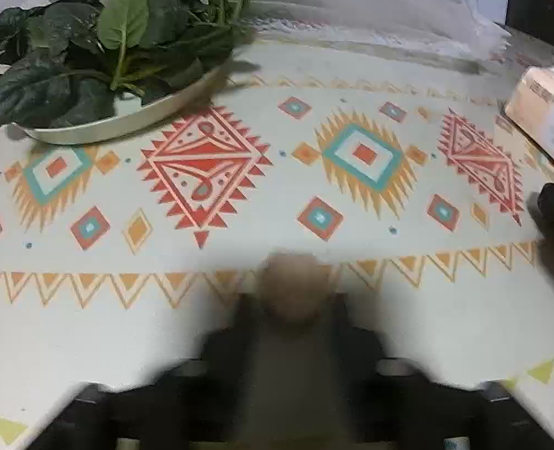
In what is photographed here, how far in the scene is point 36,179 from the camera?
0.532 feet

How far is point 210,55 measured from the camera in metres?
0.175

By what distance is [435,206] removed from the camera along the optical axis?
17.3 centimetres

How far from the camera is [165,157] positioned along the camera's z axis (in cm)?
17.8

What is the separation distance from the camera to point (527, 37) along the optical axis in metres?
0.465

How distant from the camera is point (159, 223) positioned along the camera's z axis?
15.3cm

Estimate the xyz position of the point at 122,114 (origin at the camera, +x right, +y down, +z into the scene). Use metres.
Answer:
(-0.086, -0.060, 0.167)

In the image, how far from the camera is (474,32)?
246mm

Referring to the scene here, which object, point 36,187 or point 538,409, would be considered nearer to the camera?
point 538,409

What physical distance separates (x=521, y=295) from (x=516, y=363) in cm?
4.0

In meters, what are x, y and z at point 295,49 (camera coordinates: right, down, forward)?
(0.014, -0.151, 0.263)

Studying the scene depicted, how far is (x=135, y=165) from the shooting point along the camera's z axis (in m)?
0.173

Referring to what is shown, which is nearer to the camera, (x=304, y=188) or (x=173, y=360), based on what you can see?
(x=173, y=360)

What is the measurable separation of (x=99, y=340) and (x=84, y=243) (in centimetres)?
4.9

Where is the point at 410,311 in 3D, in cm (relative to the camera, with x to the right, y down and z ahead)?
(5.8, 3.8, 13.6)

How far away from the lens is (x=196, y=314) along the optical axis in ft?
0.426

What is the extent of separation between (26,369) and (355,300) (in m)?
0.147

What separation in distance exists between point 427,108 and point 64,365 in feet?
0.911

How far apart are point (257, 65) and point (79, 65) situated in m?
0.135

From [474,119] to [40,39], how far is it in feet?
1.083
